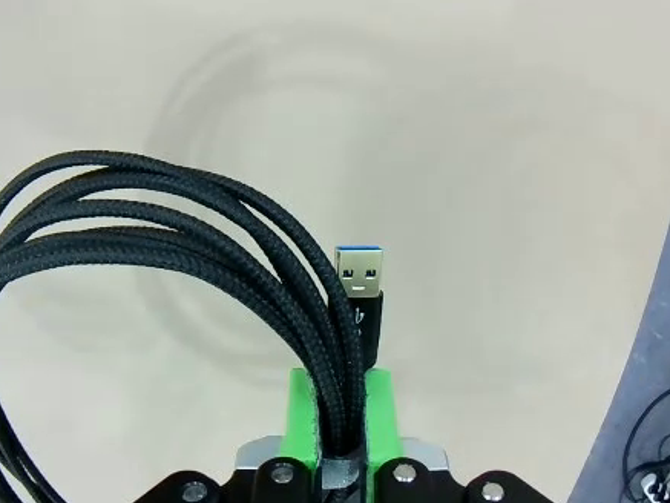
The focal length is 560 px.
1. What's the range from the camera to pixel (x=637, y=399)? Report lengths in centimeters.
About 126.6 cm
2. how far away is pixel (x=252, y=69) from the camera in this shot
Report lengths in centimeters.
About 23.8 cm
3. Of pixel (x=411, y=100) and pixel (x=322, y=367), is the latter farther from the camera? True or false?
False
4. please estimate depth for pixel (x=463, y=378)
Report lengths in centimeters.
About 27.5 cm
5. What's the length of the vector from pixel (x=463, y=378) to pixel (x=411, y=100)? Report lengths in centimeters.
About 14.0 cm
